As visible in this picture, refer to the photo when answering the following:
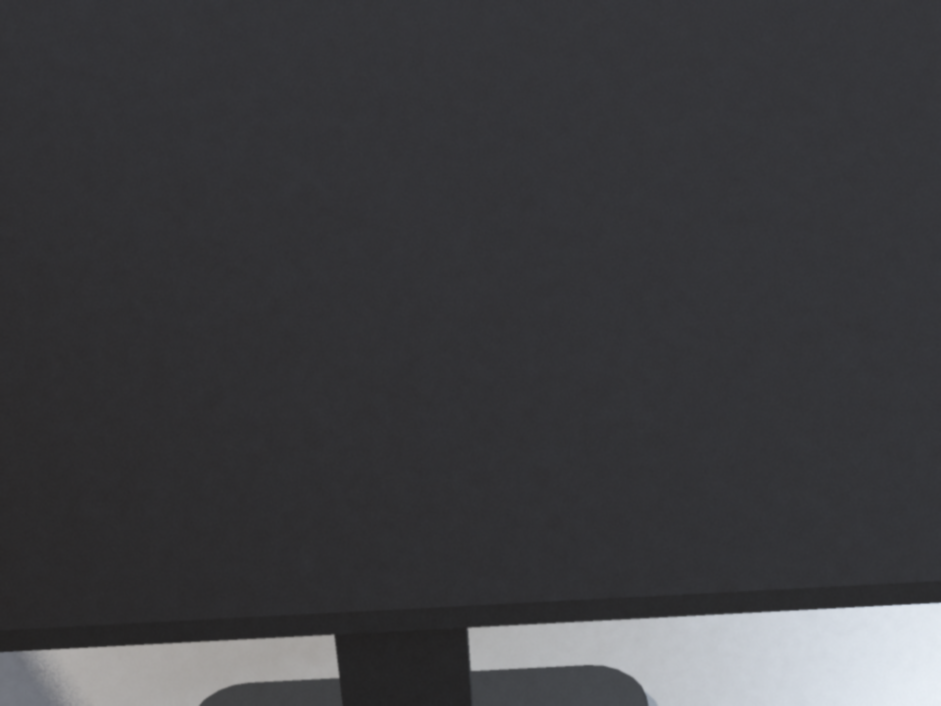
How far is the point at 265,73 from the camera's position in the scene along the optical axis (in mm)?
432

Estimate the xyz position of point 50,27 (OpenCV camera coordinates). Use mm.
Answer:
(-137, -106, 424)

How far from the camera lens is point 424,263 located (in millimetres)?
460

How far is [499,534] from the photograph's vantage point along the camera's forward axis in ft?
1.67

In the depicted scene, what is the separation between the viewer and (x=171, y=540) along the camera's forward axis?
507mm

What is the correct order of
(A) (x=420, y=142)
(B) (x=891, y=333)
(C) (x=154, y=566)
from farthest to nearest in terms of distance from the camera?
(C) (x=154, y=566) → (B) (x=891, y=333) → (A) (x=420, y=142)

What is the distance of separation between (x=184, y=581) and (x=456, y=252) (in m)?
0.18

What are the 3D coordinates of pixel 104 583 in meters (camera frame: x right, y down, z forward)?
(-0.145, 0.091, 0.515)

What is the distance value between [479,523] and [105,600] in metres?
0.15

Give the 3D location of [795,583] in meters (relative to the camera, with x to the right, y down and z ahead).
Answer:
(0.130, 0.092, 0.520)

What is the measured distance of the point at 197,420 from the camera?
0.48 meters

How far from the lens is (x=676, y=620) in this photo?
68.9 centimetres

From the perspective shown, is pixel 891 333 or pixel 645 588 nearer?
pixel 891 333

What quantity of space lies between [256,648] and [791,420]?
332 millimetres

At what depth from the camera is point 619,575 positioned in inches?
20.35

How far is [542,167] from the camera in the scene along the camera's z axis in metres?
0.45

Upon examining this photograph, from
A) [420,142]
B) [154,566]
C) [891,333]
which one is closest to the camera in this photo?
[420,142]

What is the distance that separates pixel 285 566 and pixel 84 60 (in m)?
0.21

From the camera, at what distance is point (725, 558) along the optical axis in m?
0.51

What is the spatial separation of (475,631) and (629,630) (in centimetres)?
8.1

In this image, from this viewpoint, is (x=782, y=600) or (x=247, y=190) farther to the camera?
(x=782, y=600)

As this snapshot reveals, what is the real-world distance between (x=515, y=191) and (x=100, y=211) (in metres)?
0.14
